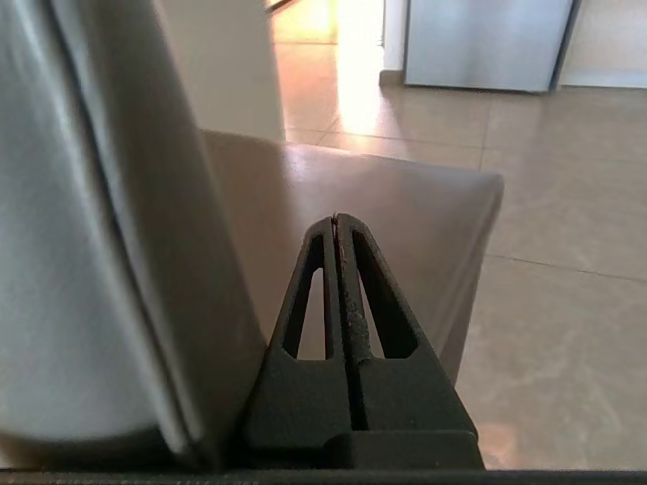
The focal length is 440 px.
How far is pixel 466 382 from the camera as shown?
85.7 centimetres

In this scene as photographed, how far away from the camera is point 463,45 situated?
5.984ft

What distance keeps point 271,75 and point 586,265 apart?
0.887m

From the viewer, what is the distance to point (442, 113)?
178.7 centimetres

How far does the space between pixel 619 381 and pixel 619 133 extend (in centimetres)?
109.0

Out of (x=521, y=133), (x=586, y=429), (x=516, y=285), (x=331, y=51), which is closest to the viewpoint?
(x=586, y=429)

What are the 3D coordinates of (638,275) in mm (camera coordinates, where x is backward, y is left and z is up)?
(-1058, -746, -78)

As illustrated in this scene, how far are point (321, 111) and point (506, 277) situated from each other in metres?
1.122

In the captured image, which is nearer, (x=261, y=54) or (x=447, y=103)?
(x=261, y=54)

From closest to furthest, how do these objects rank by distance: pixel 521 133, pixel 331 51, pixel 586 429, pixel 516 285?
pixel 586 429 → pixel 516 285 → pixel 521 133 → pixel 331 51

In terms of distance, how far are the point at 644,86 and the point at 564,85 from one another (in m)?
0.280

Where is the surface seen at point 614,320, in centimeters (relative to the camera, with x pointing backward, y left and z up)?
(-96.1, -62.8, -17.0)

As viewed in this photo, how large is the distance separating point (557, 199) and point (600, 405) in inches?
26.45

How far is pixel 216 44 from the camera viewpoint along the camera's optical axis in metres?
0.773

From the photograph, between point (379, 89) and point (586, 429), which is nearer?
point (586, 429)

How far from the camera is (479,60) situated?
1841mm

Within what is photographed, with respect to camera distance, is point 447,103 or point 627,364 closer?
point 627,364

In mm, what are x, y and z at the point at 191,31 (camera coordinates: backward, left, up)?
(-701, 220, 350)

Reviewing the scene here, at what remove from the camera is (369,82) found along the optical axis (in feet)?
6.856

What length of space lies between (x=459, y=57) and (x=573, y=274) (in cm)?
116.6

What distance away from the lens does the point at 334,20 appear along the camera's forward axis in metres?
2.986

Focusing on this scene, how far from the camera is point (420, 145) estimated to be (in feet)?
5.221

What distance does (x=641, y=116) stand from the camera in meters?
1.674
